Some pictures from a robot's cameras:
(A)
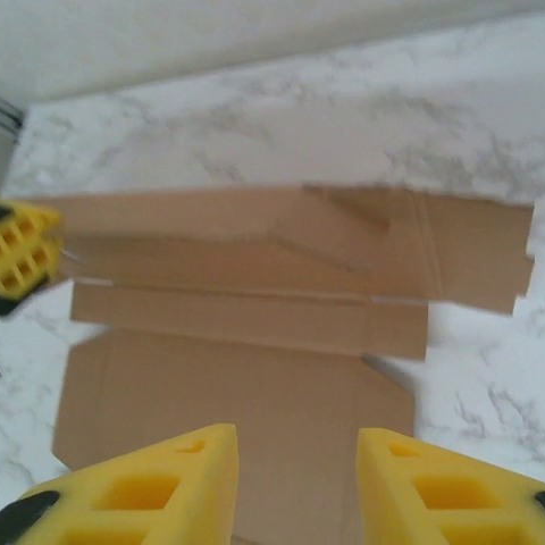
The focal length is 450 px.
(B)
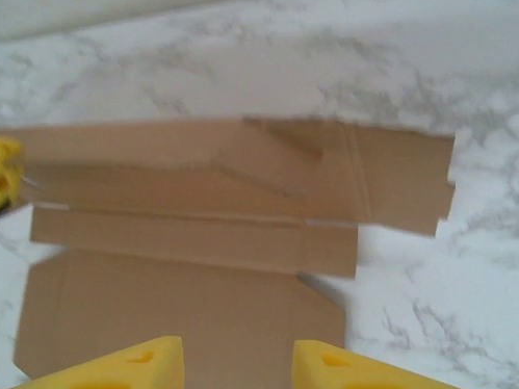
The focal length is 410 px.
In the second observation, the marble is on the right.
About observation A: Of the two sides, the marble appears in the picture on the right.
